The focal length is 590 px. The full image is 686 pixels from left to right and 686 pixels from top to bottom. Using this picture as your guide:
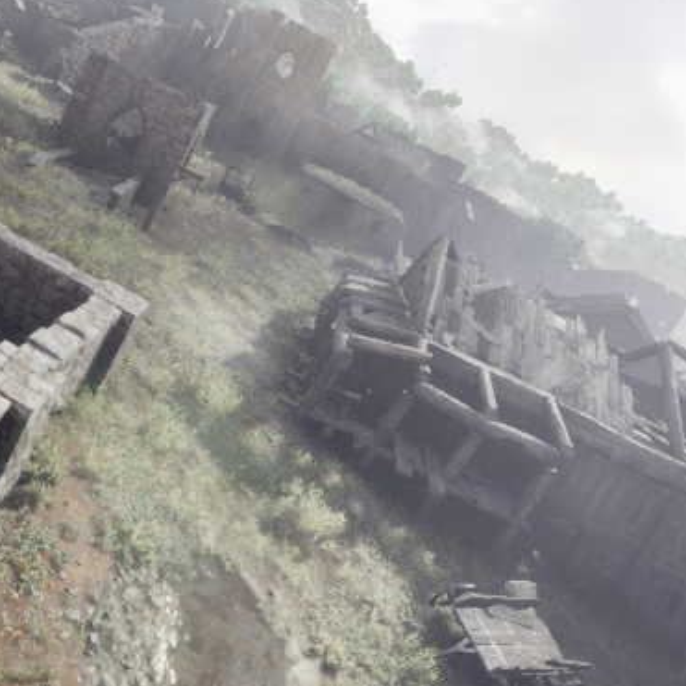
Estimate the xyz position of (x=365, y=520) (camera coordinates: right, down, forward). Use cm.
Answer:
(44, 444, 1635)

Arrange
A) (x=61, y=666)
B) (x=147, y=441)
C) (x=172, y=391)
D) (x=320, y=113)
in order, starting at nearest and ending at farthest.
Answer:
1. (x=61, y=666)
2. (x=147, y=441)
3. (x=172, y=391)
4. (x=320, y=113)

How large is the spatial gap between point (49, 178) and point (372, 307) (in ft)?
44.2

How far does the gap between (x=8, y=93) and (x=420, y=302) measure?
79.2 ft

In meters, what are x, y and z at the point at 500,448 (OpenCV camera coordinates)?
(4.97, 3.26, 21.10)

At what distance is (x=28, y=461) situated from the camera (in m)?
10.6

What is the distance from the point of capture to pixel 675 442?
22.1 meters

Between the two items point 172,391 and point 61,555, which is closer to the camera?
point 61,555

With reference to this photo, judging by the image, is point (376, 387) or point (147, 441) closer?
point (147, 441)

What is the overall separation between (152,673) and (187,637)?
997mm

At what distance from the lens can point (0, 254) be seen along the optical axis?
13.1 meters

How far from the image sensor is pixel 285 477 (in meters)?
15.7

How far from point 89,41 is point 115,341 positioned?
1291 inches

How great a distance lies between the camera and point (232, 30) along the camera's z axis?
5184cm

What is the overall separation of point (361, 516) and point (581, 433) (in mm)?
8490

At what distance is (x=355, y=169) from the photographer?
48.5 m

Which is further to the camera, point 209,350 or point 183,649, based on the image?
point 209,350

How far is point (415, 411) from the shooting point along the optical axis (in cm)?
2090

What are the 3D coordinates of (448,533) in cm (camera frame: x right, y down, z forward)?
(292, 540, 1904)

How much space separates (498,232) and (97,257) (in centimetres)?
6768

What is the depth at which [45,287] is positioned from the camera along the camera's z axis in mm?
13375

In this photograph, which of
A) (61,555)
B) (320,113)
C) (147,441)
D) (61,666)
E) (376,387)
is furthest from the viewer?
(320,113)

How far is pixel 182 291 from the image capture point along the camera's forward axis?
2084 centimetres
